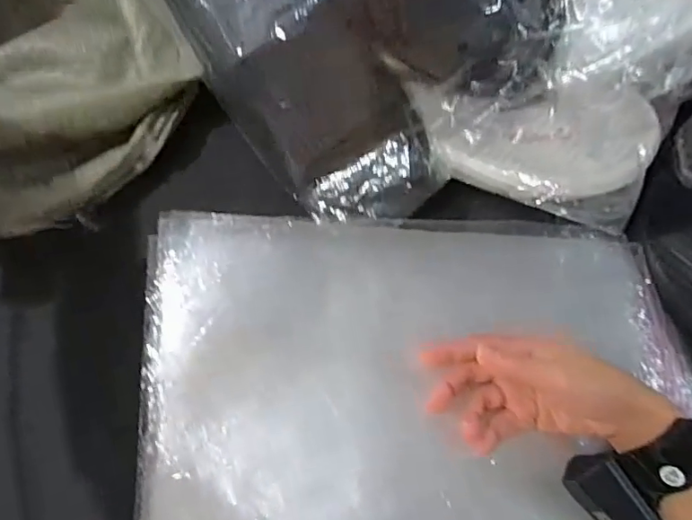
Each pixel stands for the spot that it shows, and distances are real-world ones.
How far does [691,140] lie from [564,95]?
0.153 meters

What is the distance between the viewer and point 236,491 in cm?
34.5

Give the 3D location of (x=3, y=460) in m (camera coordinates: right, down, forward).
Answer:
(-0.256, 0.149, 0.364)

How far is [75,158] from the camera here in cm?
44.9

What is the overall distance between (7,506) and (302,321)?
25.6cm

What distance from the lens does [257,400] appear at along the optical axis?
14.54 inches

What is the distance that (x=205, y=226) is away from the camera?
14.96 inches

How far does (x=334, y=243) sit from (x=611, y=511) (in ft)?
0.885

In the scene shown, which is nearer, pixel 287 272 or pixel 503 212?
pixel 287 272

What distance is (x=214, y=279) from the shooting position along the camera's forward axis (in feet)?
1.232

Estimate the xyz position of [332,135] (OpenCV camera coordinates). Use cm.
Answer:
(-1.1, -8.5, 38.3)

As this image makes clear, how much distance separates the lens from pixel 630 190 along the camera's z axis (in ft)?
1.167

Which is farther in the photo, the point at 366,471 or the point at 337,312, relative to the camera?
the point at 337,312

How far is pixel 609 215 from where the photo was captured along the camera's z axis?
0.349 metres

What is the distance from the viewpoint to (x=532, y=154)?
1.263 ft

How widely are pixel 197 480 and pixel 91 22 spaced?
1.284 ft

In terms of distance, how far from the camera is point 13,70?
17.74 inches

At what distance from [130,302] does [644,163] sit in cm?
38.7

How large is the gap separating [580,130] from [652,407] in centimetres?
19.0

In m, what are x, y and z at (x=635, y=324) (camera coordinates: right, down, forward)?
(0.217, 0.051, 0.410)

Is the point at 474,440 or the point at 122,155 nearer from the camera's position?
the point at 474,440
